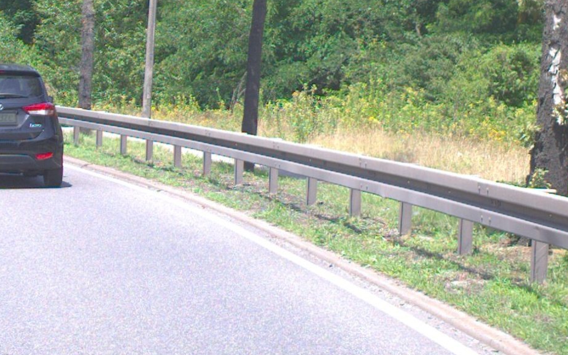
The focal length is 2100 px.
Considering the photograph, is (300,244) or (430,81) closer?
(300,244)

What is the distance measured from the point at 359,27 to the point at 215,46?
13.1ft

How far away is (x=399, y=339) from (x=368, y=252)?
4.60 m

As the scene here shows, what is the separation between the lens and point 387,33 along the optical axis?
58031mm

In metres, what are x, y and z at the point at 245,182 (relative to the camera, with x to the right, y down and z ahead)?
(-0.48, 0.07, 26.79)

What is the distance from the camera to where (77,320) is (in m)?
13.1

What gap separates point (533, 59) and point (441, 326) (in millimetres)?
33508

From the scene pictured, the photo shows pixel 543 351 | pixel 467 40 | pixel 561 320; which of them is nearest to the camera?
pixel 543 351

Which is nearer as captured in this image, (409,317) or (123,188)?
(409,317)

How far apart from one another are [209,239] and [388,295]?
15.4 ft

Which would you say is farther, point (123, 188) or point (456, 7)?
point (456, 7)

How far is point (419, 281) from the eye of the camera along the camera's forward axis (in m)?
14.7

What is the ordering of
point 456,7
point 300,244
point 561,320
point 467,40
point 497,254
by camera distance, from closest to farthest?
1. point 561,320
2. point 497,254
3. point 300,244
4. point 467,40
5. point 456,7

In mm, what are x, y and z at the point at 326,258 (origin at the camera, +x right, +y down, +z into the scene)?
(349, 656, 17195)

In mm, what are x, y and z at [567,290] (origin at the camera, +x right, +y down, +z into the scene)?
(1863, 739, 14027)

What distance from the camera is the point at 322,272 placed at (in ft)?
53.2

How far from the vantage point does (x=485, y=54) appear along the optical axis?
51264mm

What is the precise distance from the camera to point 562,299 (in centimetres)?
1369

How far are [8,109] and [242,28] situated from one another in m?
32.1

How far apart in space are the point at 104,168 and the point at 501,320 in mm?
19326

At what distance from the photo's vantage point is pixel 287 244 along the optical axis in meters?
18.8

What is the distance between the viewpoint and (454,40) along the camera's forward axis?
52.7 metres

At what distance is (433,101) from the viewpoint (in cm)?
4556
